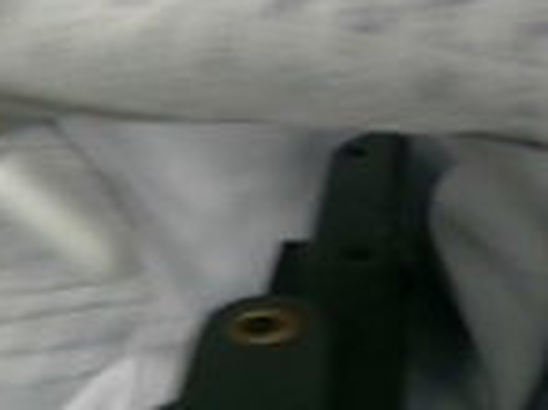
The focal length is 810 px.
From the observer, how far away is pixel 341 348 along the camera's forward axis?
2.91 inches

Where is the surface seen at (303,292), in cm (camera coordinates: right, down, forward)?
(0.3, 0.8, 7.8)

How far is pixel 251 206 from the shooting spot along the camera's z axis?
133mm

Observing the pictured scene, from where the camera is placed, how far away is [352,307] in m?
0.076

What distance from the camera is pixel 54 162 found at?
144 millimetres

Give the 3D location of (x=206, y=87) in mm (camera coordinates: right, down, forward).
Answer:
(-10, -19, 132)

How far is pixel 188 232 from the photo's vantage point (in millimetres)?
136

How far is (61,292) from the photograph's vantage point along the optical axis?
140 mm

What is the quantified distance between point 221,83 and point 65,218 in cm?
3.5

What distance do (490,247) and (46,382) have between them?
0.076m

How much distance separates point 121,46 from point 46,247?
0.117 ft

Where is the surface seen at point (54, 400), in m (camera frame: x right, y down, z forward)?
(-0.033, 0.030, 0.132)

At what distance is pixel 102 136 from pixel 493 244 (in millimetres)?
76

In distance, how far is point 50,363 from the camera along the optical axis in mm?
135

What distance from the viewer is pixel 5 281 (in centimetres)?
14.0

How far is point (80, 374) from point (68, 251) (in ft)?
0.066

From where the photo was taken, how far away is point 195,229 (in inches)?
5.35
